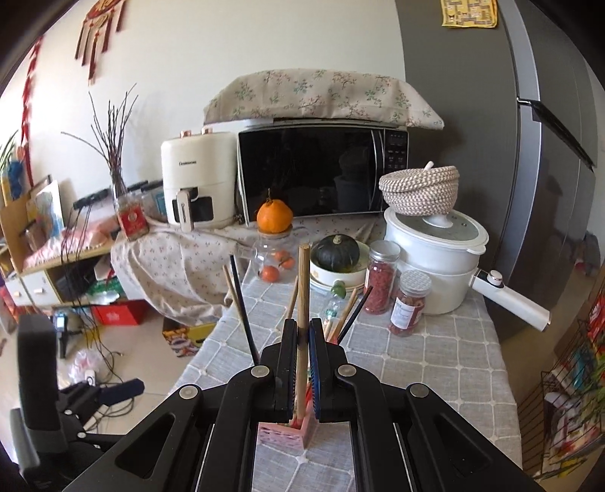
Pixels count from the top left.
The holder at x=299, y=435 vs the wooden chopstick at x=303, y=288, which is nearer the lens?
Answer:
The wooden chopstick
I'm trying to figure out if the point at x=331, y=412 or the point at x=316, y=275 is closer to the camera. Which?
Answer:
The point at x=331, y=412
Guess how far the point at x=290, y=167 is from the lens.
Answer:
53.5 centimeters
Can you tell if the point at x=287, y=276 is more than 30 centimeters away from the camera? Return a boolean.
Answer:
True
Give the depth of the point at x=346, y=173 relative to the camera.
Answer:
56.1 centimeters
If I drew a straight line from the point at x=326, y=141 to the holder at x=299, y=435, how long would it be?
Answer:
57.2 centimeters
